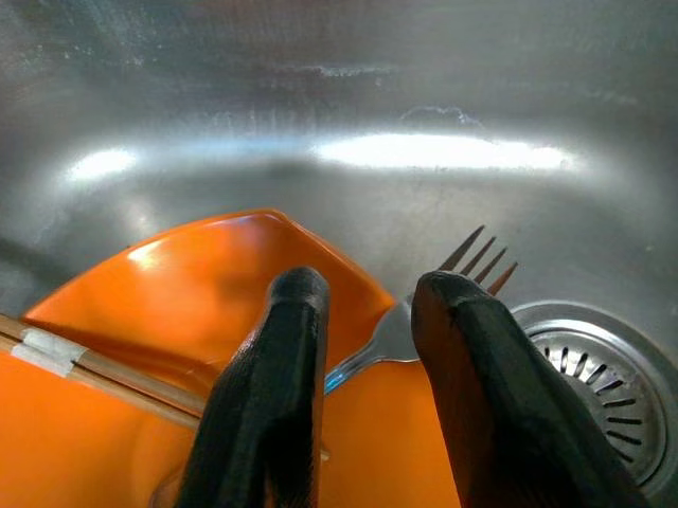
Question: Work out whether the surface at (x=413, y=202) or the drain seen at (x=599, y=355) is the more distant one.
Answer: The surface at (x=413, y=202).

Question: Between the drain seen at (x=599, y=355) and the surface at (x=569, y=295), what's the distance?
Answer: Approximately 3.4 cm.

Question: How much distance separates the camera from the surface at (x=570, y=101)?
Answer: Approximately 25.3 cm.

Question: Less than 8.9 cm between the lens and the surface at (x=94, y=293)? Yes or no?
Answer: No.

